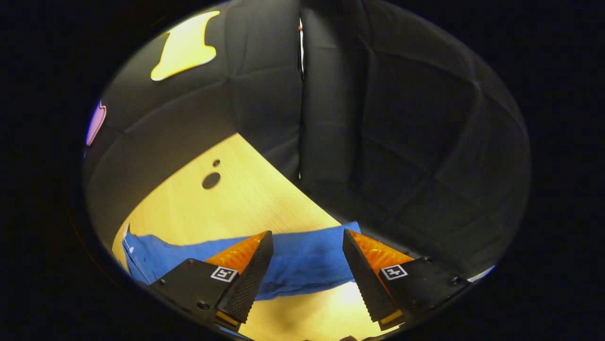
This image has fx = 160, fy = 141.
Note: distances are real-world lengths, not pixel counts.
spatial distance the spot at (359, 112) to the spot at (264, 127) = 33 centimetres
camera depth of the spot at (280, 192) = 27 centimetres
3D dist the spot at (332, 116) to the spot at (294, 121) = 16 centimetres
which nearer the spot at (359, 112) or the spot at (291, 143) = the spot at (359, 112)
the spot at (264, 127) z distance from camera = 50 centimetres
the spot at (294, 121) distance from viewpoint = 56 centimetres
the spot at (287, 130) camera range = 57 centimetres
